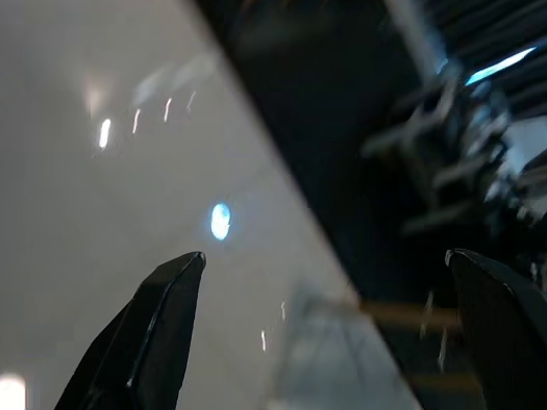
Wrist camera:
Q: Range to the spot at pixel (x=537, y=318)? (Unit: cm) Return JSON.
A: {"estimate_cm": 7.4}
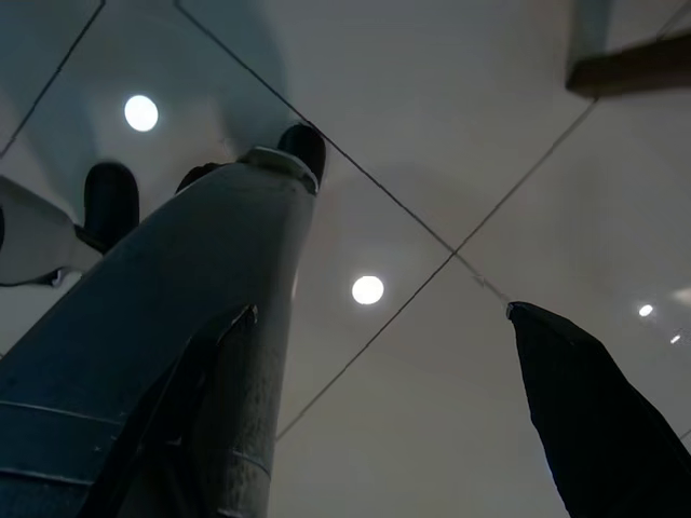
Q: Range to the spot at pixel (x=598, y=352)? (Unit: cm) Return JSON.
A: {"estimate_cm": 8.4}
